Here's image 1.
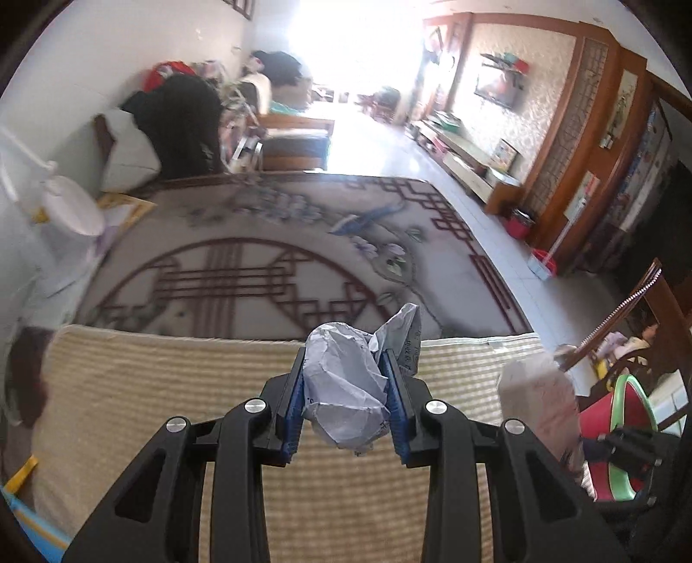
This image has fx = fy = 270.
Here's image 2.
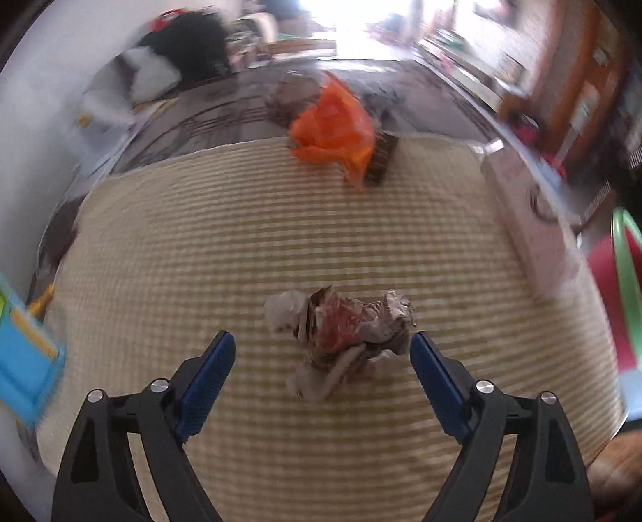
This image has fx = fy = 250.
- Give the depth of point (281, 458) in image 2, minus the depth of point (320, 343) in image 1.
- 0.024 meters
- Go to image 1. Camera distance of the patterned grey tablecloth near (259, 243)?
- 0.380 meters
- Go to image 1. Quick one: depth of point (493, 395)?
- 0.268 meters
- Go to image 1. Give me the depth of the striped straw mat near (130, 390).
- 0.202 meters
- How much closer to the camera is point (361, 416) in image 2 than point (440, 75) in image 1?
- 2.708 meters
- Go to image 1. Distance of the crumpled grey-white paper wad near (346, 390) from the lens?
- 0.093 meters
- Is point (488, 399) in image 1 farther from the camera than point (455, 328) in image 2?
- yes
